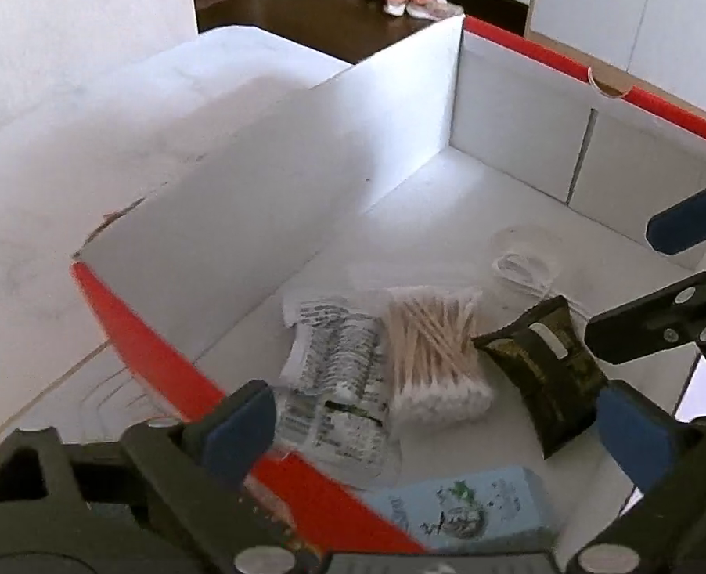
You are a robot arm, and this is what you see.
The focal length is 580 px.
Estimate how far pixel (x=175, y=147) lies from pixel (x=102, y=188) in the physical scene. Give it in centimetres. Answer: 6.7 centimetres
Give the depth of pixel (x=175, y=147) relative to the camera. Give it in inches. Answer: 17.2 inches
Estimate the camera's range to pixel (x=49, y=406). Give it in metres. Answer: 0.297 metres
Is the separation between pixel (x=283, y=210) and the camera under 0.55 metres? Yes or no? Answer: yes
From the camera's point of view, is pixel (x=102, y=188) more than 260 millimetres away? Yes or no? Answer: yes
